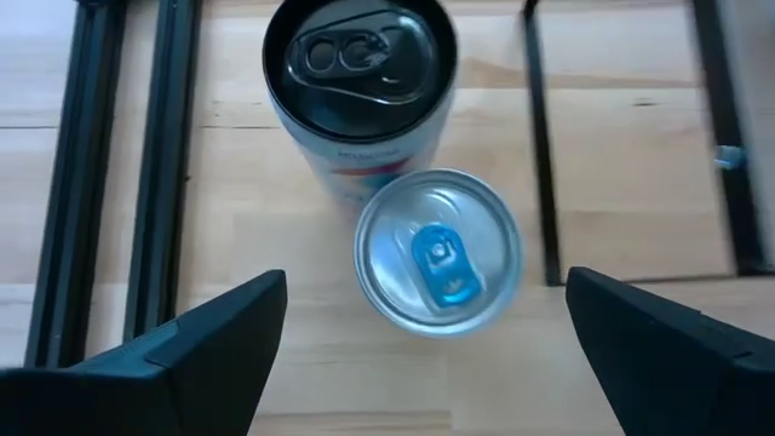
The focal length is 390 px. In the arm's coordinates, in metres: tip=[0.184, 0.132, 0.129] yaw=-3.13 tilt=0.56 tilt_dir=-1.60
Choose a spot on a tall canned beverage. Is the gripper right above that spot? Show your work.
Tall canned beverage: at (361, 53)
Where the gripper would land: (422, 290)
Gap right in the picture ≈ -0.018 m
Gap up in the picture ≈ 0.063 m
Picture right, in the arm's axes = (cos(yaw), sin(yaw)) = (cos(-3.13), sin(-3.13)) = (-1.000, -0.012)
Picture up, in the arm's axes = (-sin(yaw), cos(yaw)) = (0.012, -1.000)
Move = gap right × picture right + gap up × picture up = -0.018 × (-1.000, -0.012) + 0.063 × (0.012, -1.000) = (0.019, -0.063) m
Target = tip + move = (0.184, 0.132) + (0.019, -0.063) = (0.203, 0.069) m
Length of the move = √(0.019² + (-0.063)²) = 0.066 m
Lined up (within 0.02 m)? 0.066 ≥ 0.02, so no
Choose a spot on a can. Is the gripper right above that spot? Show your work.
Can: at (437, 250)
Where the gripper would land: (422, 290)
Gap right in the picture ≈ 0.005 m
Gap up in the picture ≈ 0.013 m
Picture right, in the arm's axes = (cos(yaw), sin(yaw)) = (cos(-3.13), sin(-3.13)) = (-1.000, -0.012)
Picture up, in the arm's axes = (-sin(yaw), cos(yaw)) = (0.012, -1.000)
Move = gap right × picture right + gap up × picture up = 0.005 × (-1.000, -0.012) + 0.013 × (0.012, -1.000) = (-0.005, -0.013) m
Target = tip + move = (0.184, 0.132) + (-0.005, -0.013) = (0.179, 0.119) m
Length of the move = √((-0.005)² + (-0.013)²) = 0.014 m
Lined up (within 0.02 m)? 0.014 < 0.02, so yes
